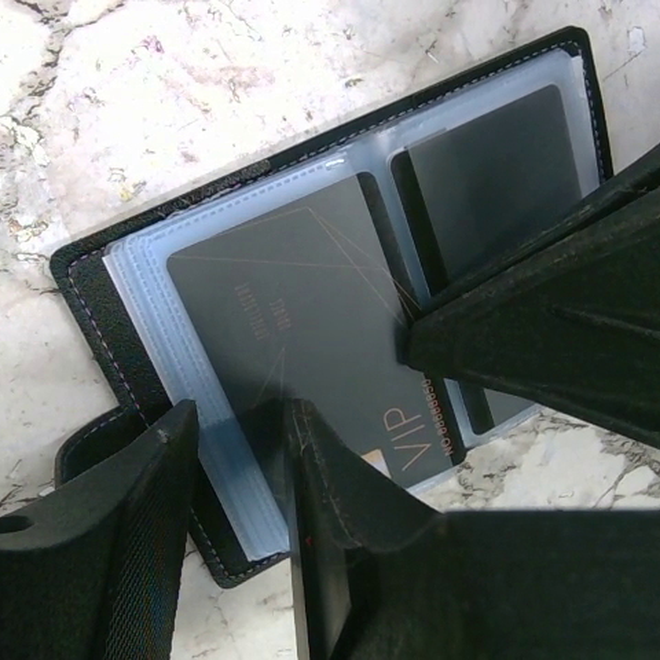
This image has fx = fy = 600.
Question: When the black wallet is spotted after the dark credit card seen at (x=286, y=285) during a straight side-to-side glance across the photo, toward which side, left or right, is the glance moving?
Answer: left

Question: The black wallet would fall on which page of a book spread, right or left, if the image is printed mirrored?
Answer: right

